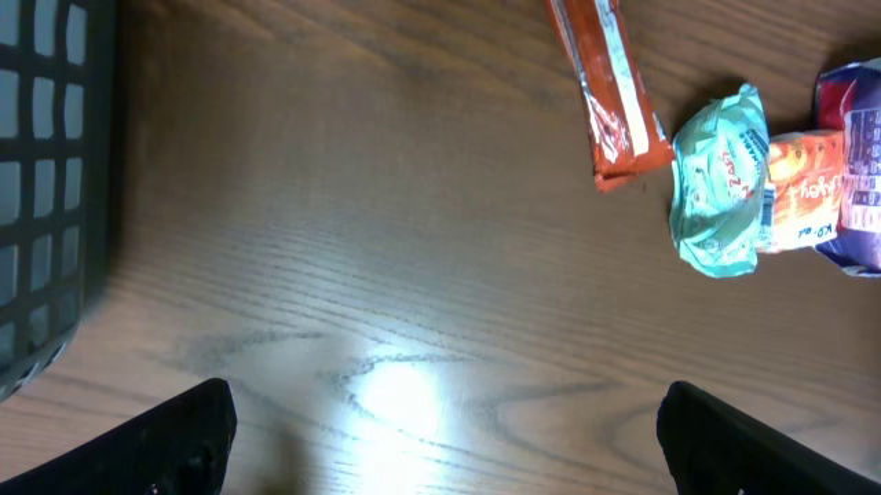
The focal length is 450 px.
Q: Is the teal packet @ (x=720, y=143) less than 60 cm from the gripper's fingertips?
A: yep
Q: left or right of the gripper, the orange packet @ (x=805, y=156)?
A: right
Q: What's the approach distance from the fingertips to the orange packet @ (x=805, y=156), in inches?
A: 7.8 in
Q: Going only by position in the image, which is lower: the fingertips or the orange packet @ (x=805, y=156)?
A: the fingertips
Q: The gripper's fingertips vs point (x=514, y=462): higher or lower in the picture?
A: higher
